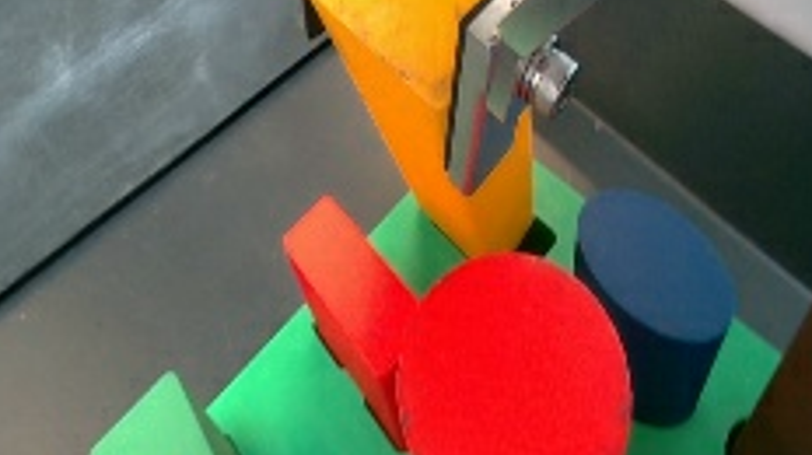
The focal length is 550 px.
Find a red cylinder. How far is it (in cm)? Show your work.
Position in the image: (512, 386)
Endpoints: (407, 441), (624, 441)
Size in pixels = 624 - 407 = 217 px
True size: about 4.4 cm
Depth = focal length * true size / size in pixels = 550 * 4.4 / 217 = 11.2 cm
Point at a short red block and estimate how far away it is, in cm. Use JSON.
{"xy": [362, 309], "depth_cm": 18.8}
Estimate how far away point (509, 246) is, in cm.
24.5
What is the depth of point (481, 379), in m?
0.120
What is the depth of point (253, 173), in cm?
38.5
